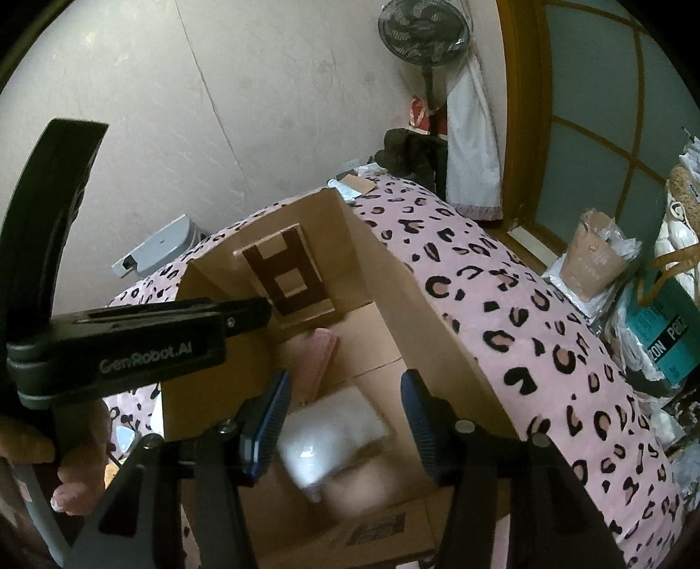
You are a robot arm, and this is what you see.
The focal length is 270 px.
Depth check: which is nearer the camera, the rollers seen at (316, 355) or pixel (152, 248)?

rollers seen at (316, 355)

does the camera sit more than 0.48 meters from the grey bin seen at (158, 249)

Yes.

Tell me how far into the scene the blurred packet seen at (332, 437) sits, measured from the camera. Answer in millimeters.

197

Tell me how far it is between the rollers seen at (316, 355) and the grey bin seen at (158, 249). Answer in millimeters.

916

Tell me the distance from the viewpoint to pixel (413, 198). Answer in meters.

0.482

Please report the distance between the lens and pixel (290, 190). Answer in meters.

1.162

